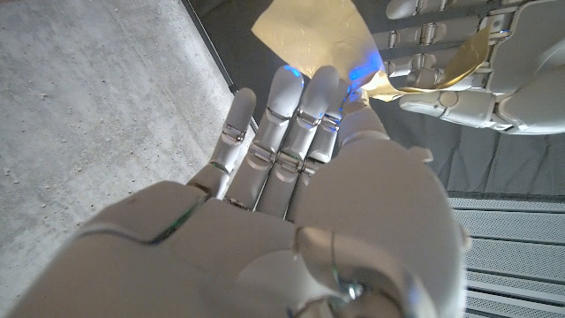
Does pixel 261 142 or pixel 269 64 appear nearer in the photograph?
pixel 261 142

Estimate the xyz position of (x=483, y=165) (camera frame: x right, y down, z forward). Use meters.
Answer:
(0.598, -0.001, 0.595)

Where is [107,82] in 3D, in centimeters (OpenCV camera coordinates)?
(-43.9, -18.9, 48.1)

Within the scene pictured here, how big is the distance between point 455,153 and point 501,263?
39.90 inches

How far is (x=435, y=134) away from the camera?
588 millimetres

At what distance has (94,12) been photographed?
0.465 metres

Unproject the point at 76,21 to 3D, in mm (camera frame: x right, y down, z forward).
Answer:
(-468, -297, 438)

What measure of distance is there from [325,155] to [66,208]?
573 millimetres

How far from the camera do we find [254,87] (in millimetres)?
728

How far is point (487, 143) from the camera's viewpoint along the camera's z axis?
553mm

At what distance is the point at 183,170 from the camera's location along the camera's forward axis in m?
0.650

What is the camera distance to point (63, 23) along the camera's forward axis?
0.419m

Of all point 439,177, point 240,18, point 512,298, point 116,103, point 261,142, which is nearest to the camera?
point 261,142

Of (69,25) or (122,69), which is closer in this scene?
(69,25)

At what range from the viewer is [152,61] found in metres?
0.576

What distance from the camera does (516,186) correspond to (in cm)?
60.1

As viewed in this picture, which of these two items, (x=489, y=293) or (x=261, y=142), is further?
(x=489, y=293)

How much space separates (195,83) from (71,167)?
0.419 meters

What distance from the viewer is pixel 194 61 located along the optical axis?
70.5 centimetres

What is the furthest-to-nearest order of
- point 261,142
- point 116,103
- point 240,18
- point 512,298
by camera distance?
point 512,298 → point 240,18 → point 116,103 → point 261,142

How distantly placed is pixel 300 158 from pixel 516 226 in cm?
164.5

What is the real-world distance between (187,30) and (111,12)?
0.227m

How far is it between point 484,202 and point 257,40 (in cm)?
149.6
